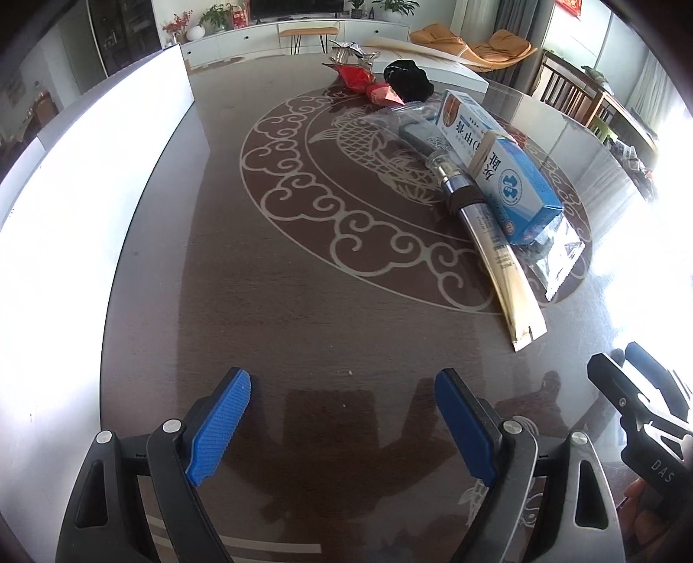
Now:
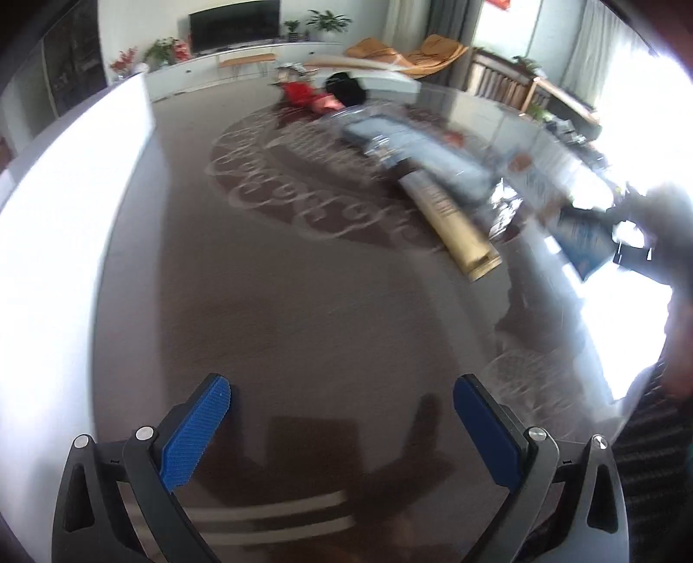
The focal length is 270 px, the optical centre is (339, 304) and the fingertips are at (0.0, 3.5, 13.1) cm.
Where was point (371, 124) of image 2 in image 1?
[432, 128]
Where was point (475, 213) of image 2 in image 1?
[534, 262]
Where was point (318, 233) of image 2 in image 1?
[356, 268]
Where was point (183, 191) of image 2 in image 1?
[214, 187]
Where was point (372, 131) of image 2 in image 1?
[432, 137]
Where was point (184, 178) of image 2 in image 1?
[216, 170]
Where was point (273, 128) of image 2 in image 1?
[322, 118]
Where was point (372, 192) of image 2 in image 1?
[423, 219]
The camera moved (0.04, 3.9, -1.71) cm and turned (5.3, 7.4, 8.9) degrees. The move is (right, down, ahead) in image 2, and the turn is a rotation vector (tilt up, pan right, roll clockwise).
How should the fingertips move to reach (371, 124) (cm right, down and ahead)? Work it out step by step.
Match in image 1: (432, 128)
Lens distortion: large, but it has little effect on this depth
Corrected for the turn = (432, 128) rotated by (-5.3, -7.4, -8.9) degrees = (367, 157)
Shift in y = 157 - 124 = 33 px
Pixels from centre = 157 - 304 = -147 px
Depth = (focal length * move down - pixels from centre * move ahead) / shift = (270 * 3.9 - (-147) * (-1.71)) / 33 = (1053 - 251.37) / 33 = 801.63 / 33 = 24.3 cm
Right of the camera ≈ 3.5 cm
Down from the camera ≈ -19.6 cm
Offset = (right, down, depth) - fingertips = (3.5, -19.6, 24.3) - (0.0, 3.5, 13.1) = (3.5, -23.1, 11.2) cm
Is that point where the fingertips would close? no
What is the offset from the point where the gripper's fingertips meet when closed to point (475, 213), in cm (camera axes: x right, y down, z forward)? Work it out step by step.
Match in image 1: (534, 262)
Lens distortion: large, but it has little effect on this depth
Corrected for the turn = (534, 262) rotated by (-5.3, -7.4, -8.9) degrees = (477, 265)
Shift in y = 265 - 213 = 52 px
Pixels from centre = 265 - 304 = -39 px
Depth = (focal length * move down - pixels from centre * move ahead) / shift = (270 * 3.9 - (-39) * (-1.71)) / 52 = (1053 - 66.69) / 52 = 986.31 / 52 = 19.0 cm
Right of the camera ≈ 11.1 cm
Down from the camera ≈ -7.4 cm
Offset = (right, down, depth) - fingertips = (11.1, -7.4, 19.0) - (0.0, 3.5, 13.1) = (11.1, -10.9, 5.9) cm
Is that point where the fingertips would close? no
